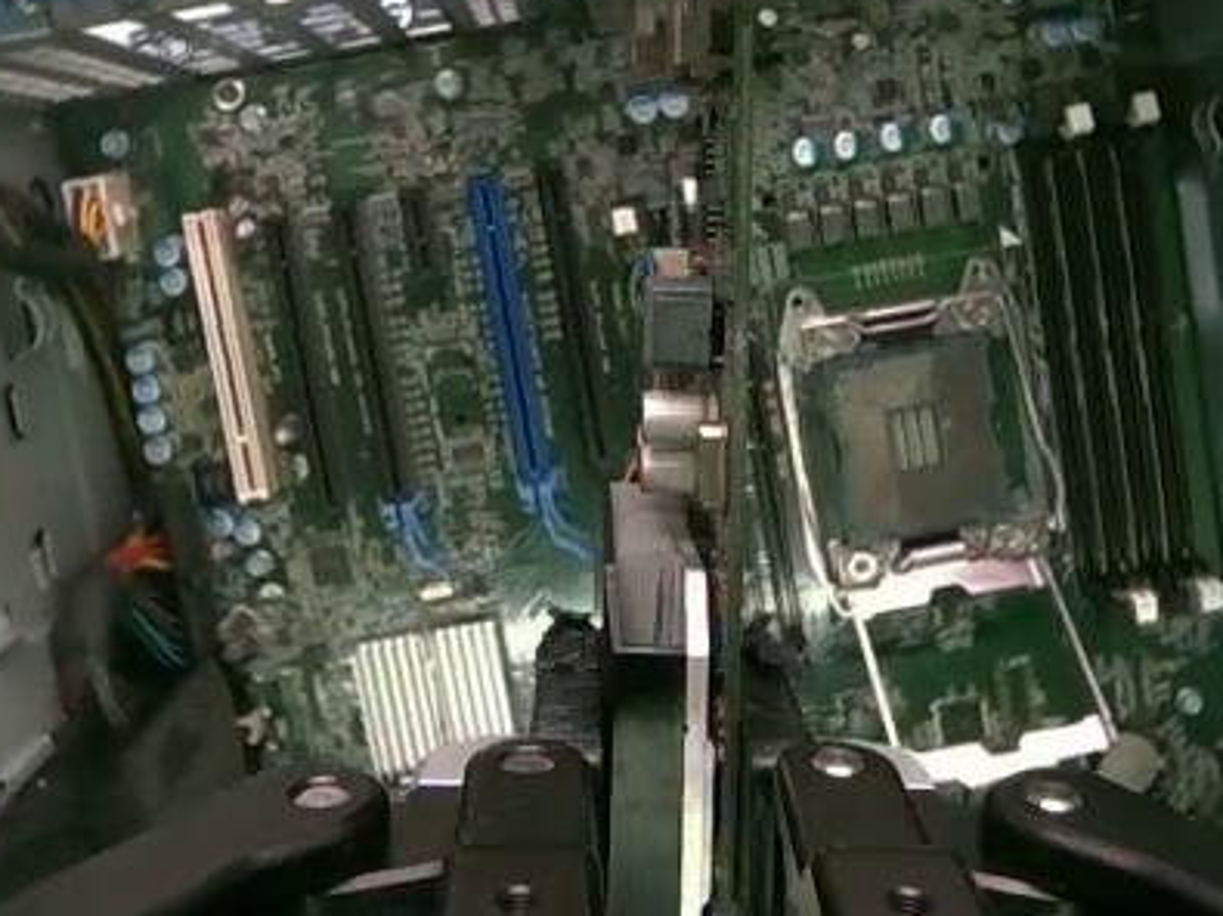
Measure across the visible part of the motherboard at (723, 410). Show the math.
True span ≈ 30.3 cm
Edge pixels: (204, 507), (1184, 325)
Span in the image = √((1184 − 204)² + (507 − 325)²) = 997 px
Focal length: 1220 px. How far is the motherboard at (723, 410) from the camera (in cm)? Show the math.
Distance = focal length × true span / span in the image = 1220 × 30.3 / 997 = 37.1 cm
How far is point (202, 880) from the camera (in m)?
0.086
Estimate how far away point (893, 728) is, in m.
0.375
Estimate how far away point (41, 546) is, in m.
0.313
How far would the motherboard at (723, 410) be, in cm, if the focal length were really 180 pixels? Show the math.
Distance = focal length × true span / span in the image = 180 × 30.3 / 997 = 5.5 cm
